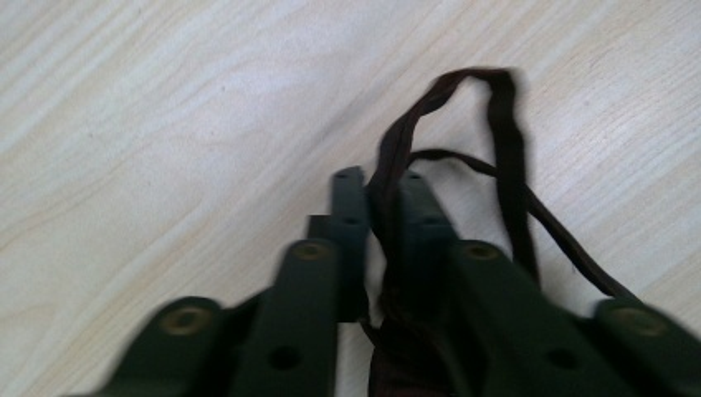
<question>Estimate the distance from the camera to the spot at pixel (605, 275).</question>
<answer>4.9 inches</answer>
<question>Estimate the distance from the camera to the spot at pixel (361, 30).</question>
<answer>4.8 inches</answer>
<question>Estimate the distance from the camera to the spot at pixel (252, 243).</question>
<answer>5.1 inches</answer>
